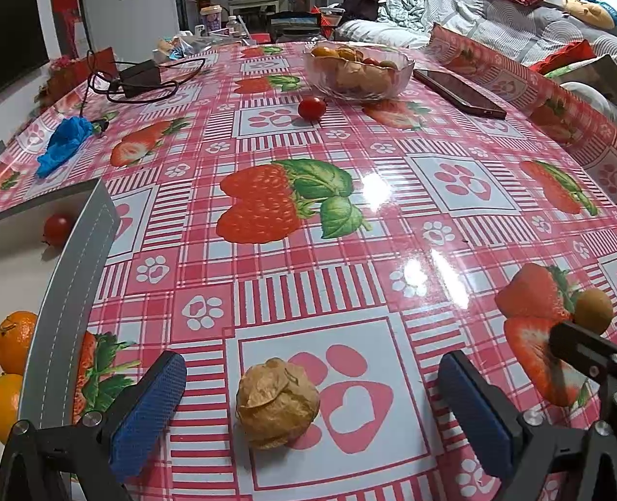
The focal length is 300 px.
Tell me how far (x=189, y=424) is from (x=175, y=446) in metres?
0.011

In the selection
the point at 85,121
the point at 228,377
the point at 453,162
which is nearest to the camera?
the point at 228,377

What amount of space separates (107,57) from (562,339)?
3.184m

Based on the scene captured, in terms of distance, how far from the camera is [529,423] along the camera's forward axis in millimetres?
53

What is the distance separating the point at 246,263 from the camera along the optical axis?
0.145m

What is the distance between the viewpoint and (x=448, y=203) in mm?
175

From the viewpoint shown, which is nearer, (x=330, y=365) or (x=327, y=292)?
(x=330, y=365)

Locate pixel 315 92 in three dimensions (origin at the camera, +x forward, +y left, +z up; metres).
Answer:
(0.310, -0.007, 0.183)

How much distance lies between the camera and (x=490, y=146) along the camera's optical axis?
0.241m

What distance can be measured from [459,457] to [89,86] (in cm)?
71.5

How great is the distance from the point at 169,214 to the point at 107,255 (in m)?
0.047

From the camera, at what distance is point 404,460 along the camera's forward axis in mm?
83

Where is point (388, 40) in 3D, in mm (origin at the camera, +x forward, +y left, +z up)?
(1475, -486, 1311)

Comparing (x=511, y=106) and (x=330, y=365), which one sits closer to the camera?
(x=330, y=365)

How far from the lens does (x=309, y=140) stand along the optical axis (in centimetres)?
22.8

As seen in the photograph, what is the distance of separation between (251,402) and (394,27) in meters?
2.341

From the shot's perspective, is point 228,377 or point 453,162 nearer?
point 228,377

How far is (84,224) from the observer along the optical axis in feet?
0.405

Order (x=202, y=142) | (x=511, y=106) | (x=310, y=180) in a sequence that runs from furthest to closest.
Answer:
(x=511, y=106)
(x=202, y=142)
(x=310, y=180)

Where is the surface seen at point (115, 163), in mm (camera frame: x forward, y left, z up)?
(225, 176, 83)

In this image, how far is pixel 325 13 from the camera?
203.9 centimetres

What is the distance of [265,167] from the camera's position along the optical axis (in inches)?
7.96

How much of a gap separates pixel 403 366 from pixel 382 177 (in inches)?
4.99
